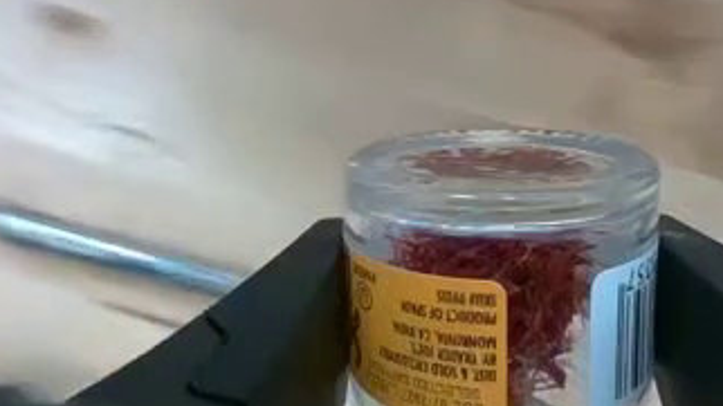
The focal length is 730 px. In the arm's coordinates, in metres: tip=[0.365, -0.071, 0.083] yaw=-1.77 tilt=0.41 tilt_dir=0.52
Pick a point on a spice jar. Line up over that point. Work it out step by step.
Spice jar: at (499, 216)
Spot straight below the gripper: (509, 258)
Error right in the picture ≈ 0.004 m
Error up in the picture ≈ 0.011 m
Picture right, in the arm's axes = (cos(yaw), sin(yaw)) = (cos(-1.77), sin(-1.77)) = (-0.198, -0.980)
Picture up, in the arm's axes = (-sin(yaw), cos(yaw)) = (0.980, -0.198)
Move = error right × picture right + error up × picture up = 0.004 × (-0.198, -0.980) + 0.011 × (0.980, -0.198) = (0.010, -0.006) m
Target = tip + move = (0.365, -0.071) + (0.010, -0.006) = (0.375, -0.077) m
Distance to move = √(0.010² + (-0.006)²) = 0.012 m
Lined up before the move (within 0.02 m)? 0.012 < 0.02, so yes
